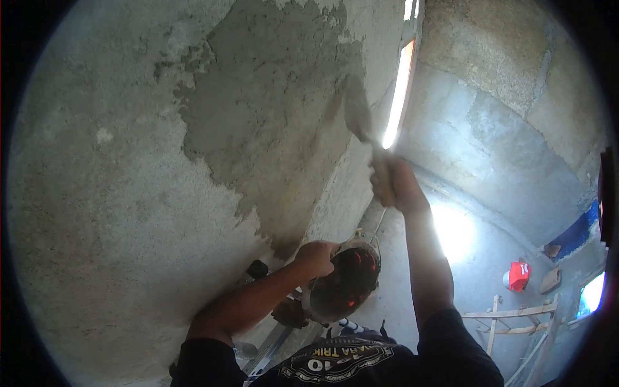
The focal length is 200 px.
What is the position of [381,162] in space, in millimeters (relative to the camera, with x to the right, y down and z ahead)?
(137, -67, 359)

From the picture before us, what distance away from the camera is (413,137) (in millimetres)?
2295

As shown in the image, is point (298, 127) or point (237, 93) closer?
point (237, 93)

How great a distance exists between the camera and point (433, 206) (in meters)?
2.327

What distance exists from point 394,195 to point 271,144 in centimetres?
24.1

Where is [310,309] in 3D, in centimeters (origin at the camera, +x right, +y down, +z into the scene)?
(0.3, 31.7, 50.0)

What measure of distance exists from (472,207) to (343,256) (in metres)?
2.491

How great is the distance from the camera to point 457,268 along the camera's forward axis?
72.82 inches

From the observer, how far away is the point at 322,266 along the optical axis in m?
0.434

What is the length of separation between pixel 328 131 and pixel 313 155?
0.072 metres

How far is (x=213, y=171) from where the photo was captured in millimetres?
223

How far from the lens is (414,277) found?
35.0 cm

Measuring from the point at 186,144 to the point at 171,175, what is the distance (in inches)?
1.44

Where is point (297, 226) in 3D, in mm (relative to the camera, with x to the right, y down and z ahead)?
(-34, 86, 587)

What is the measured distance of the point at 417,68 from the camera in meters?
1.580

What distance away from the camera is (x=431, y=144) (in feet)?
7.133

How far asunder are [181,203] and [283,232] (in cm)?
33.4

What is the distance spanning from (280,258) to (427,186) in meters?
2.560

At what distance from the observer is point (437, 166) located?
2277mm
